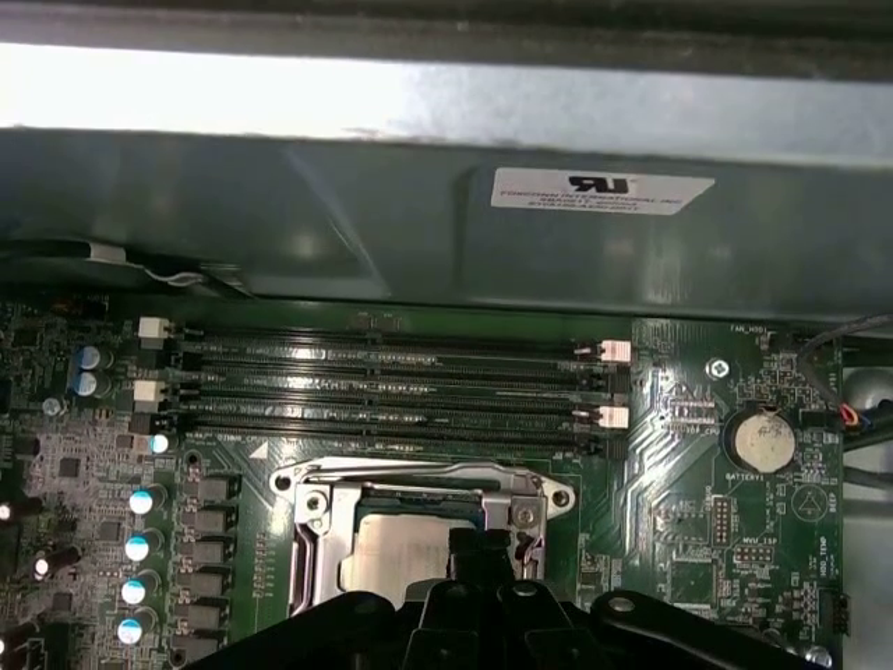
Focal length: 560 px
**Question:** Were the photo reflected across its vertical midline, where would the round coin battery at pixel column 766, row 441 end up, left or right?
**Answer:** left

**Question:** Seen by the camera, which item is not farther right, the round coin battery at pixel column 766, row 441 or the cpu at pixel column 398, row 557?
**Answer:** the cpu

